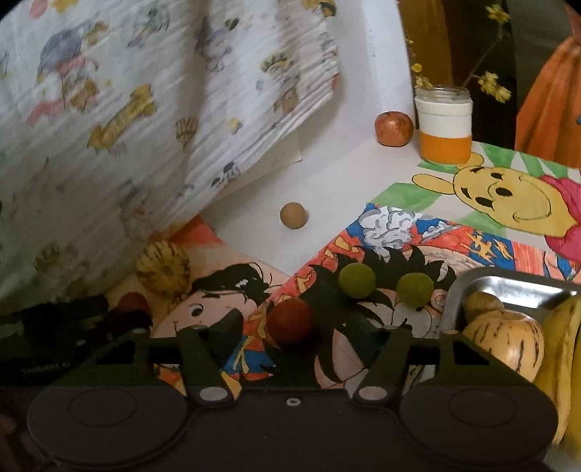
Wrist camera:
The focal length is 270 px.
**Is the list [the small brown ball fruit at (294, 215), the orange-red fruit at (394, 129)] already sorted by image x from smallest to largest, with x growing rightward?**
yes

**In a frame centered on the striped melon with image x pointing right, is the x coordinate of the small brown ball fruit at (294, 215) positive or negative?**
negative

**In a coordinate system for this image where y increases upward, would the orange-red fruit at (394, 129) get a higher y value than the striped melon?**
yes

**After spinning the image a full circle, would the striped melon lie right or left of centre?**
right

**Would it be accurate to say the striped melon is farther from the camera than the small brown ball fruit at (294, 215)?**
no

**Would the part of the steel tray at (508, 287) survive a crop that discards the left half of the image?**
yes

